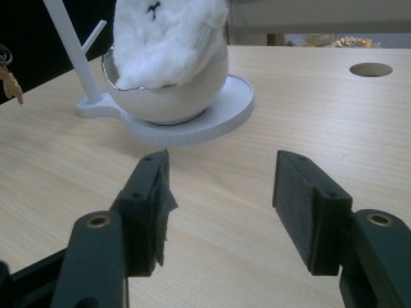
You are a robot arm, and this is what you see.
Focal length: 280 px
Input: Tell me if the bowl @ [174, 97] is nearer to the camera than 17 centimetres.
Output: no
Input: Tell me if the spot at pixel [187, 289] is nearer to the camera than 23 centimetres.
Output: yes
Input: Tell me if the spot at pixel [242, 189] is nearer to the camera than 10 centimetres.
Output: no
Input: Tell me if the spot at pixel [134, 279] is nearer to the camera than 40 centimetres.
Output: yes
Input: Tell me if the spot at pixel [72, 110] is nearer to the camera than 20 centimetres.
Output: no
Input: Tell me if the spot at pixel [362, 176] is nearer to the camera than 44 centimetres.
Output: yes
